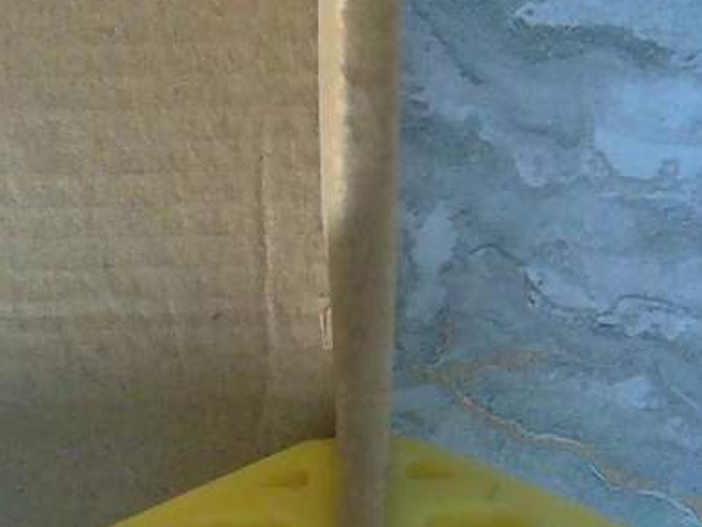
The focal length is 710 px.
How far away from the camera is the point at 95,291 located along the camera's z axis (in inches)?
3.62

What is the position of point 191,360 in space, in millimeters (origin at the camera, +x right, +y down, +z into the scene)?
(-21, 13, 94)

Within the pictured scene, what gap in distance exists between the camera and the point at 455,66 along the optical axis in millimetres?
95

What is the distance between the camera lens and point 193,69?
0.09 meters

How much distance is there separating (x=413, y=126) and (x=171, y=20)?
34mm

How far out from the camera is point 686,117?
0.320ft

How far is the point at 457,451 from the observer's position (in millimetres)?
103

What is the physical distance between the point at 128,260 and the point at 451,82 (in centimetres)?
4.9

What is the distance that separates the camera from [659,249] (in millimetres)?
100

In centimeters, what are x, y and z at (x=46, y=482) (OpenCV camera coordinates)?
(-4.1, 2.9, 9.7)

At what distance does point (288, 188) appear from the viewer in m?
0.09

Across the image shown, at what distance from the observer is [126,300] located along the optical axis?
92 mm

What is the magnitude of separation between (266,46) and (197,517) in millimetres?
54

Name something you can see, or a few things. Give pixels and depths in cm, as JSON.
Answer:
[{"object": "upright cardboard wall", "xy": [364, 97], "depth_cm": 5.2}]

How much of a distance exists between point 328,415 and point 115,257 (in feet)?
0.11
